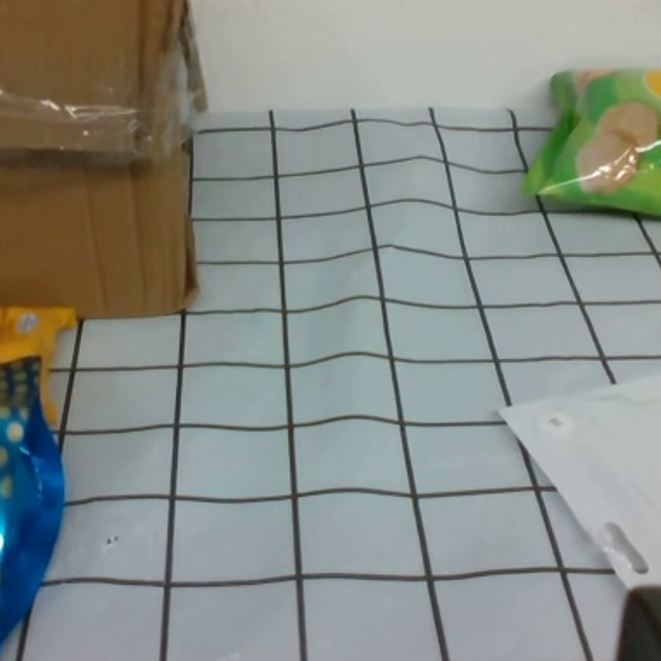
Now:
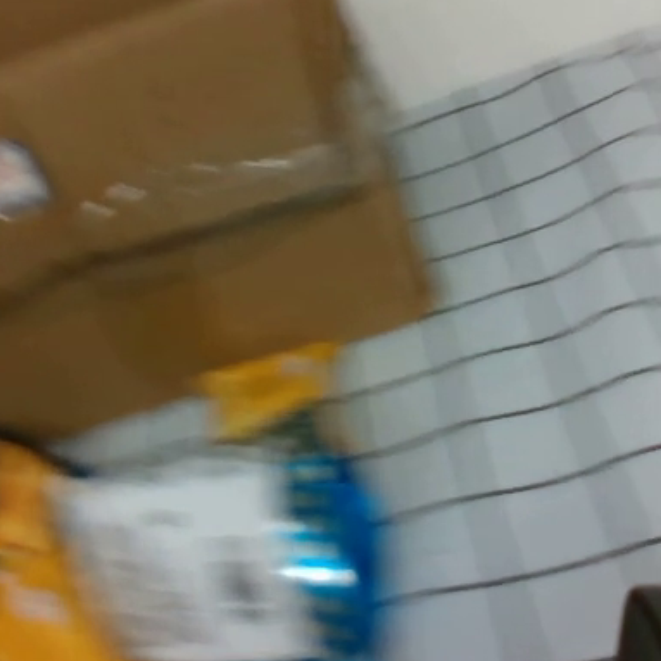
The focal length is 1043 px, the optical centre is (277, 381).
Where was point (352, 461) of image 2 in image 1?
[59, 434]
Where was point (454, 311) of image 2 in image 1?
[211, 316]
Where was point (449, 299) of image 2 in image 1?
[211, 303]
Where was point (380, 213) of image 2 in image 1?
[163, 196]
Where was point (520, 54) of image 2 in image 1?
[339, 94]
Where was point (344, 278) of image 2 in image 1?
[110, 250]
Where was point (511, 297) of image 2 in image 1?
[267, 318]
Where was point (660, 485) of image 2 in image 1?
[350, 528]
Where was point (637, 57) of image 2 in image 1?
[440, 133]
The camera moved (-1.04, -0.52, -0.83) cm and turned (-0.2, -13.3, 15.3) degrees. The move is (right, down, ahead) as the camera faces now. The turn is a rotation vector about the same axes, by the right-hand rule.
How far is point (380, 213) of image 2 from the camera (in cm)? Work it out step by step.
Same point in image 1: (163, 196)
Lens distortion: small
With the camera's turn undone = (163, 196) rotated by (0.2, 13.3, -15.3) degrees = (358, 197)
Parallax in x = 358 - 380 = -22 px
Pixels from centre = 358 - 277 = 81 px
Depth = (focal length * move right - pixels from centre * move ahead) / parallax = (1043 * (-1.04) - 81 * (-0.83)) / (-22) = (-1084.72 - (-67.23)) / (-22) = -1017.49 / (-22) = 46.2 cm
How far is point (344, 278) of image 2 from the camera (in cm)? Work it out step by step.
Same point in image 1: (110, 250)
Lens distortion: small
With the camera's turn undone = (110, 250) rotated by (0.2, 13.3, -15.3) degrees = (322, 264)
Parallax in x = 322 - 344 = -22 px
Pixels from centre = 322 - 277 = 45 px
Depth = (focal length * move right - pixels from centre * move ahead) / parallax = (1043 * (-1.04) - 45 * (-0.83)) / (-22) = (-1084.72 - (-37.35)) / (-22) = -1047.37 / (-22) = 47.6 cm
